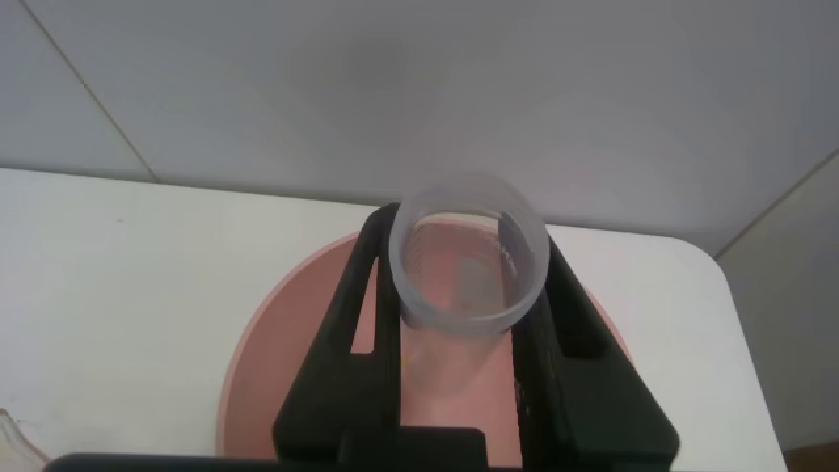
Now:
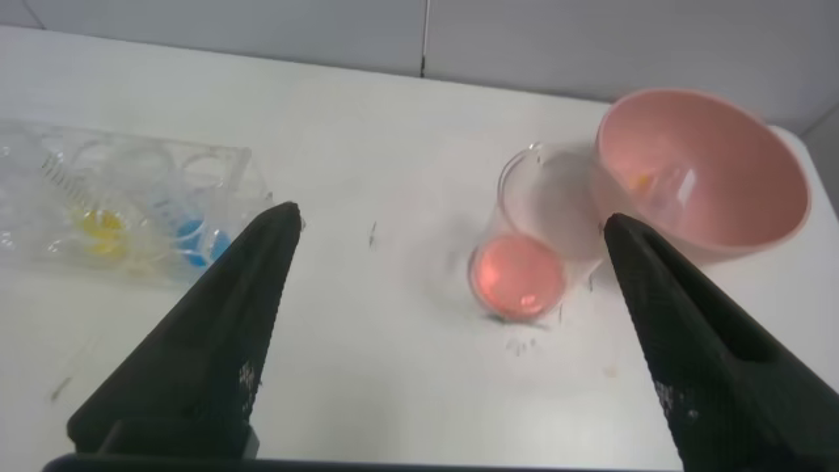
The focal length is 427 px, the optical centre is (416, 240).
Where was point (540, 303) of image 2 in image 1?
out of view
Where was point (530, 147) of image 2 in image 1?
hidden
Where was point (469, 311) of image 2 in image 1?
out of view
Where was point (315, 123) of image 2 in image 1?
out of view
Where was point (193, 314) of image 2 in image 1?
on the gripper
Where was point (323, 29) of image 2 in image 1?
out of view
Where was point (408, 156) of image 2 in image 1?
[71, 321]
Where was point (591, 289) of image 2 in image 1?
out of view
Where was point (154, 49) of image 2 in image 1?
out of view
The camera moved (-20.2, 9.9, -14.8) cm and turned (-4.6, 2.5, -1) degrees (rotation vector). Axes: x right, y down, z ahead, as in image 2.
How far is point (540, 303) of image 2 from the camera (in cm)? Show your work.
Same point in image 1: out of view, so can't triangulate
Depth by eye ≈ 31.8 cm
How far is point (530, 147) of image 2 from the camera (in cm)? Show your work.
Same point in image 1: hidden, so can't triangulate
Depth by eye ≈ 39.6 cm
